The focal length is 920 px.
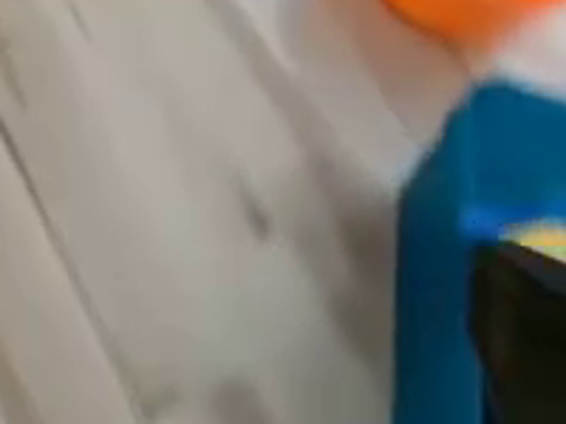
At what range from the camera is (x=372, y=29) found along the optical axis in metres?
0.454

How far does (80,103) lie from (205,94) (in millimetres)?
56

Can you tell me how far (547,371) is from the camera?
0.315 ft

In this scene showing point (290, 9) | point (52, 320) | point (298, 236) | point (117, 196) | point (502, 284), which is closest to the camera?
point (502, 284)

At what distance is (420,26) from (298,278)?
15.7 centimetres

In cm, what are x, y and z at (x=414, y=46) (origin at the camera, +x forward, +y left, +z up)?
(46.0, -6.3, 8.1)

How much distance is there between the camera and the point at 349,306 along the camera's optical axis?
38.3 centimetres

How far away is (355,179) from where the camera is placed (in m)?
0.412

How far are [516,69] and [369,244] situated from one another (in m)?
0.142

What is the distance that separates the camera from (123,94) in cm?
38.3

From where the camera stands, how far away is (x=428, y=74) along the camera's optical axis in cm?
45.6

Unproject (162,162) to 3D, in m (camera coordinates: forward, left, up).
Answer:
(0.377, 0.050, 0.021)

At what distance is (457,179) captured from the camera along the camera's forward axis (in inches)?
14.01

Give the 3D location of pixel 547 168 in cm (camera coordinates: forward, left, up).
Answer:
(39.7, -10.7, 1.9)

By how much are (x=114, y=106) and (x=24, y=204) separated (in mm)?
61

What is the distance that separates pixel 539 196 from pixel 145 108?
0.546 ft

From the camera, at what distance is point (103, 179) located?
1.192ft

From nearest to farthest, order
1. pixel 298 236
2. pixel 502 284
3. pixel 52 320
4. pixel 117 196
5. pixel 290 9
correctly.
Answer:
pixel 502 284, pixel 52 320, pixel 117 196, pixel 298 236, pixel 290 9

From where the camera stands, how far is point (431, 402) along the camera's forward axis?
0.338 meters

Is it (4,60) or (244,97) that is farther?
(244,97)

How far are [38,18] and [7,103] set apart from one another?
46 millimetres

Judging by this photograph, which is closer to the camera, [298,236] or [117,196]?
[117,196]
